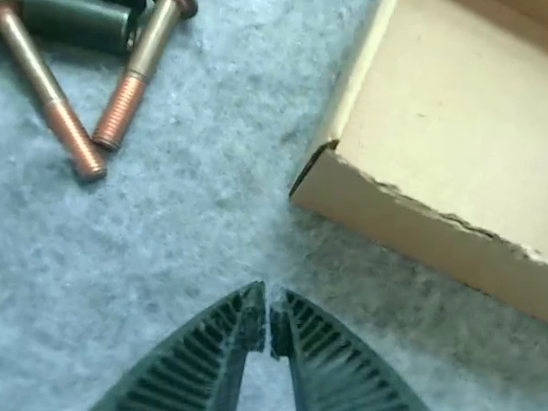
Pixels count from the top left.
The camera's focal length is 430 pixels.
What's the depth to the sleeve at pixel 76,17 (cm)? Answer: 15.7cm
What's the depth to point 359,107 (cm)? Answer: 18.3cm
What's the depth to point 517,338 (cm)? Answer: 16.8cm
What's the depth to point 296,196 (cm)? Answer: 15.9cm
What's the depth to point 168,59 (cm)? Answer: 17.2cm
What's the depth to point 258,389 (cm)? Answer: 14.4cm
